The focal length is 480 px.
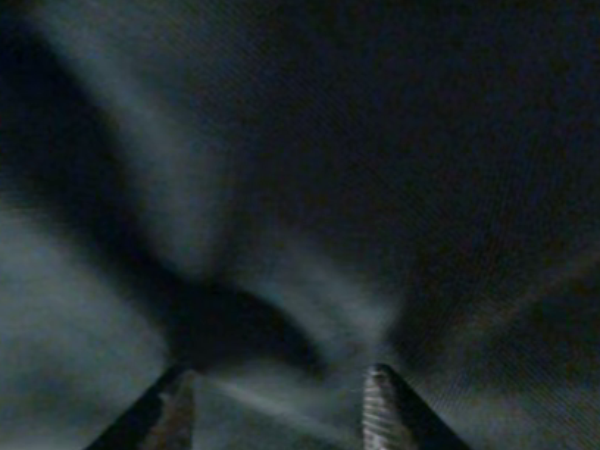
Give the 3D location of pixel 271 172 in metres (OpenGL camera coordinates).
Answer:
(-0.007, 0.013, -0.117)

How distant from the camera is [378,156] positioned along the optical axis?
11.6 cm

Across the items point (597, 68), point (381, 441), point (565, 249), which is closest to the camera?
point (381, 441)

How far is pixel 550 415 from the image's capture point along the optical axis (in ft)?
0.47

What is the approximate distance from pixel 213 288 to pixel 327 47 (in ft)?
0.23

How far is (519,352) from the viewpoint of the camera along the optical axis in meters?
0.14

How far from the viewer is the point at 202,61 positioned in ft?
0.33

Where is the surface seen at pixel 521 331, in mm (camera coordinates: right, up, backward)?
(61, -30, -135)

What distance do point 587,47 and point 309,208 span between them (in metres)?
0.07

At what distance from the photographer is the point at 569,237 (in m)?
0.12

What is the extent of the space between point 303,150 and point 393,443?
0.07m

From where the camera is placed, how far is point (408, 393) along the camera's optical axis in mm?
80

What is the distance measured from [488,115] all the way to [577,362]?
78 mm

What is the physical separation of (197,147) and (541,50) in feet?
0.26

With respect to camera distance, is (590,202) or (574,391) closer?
(590,202)

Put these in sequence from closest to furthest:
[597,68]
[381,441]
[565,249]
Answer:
[381,441]
[597,68]
[565,249]

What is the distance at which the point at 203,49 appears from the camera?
0.329 ft

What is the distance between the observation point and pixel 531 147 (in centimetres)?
11.4

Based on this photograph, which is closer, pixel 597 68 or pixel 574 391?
pixel 597 68

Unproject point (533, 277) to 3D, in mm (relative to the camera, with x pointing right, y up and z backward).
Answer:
(61, -14, -128)

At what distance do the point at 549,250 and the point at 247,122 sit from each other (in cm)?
8.3

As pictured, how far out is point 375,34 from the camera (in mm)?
102

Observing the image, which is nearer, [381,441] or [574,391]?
[381,441]
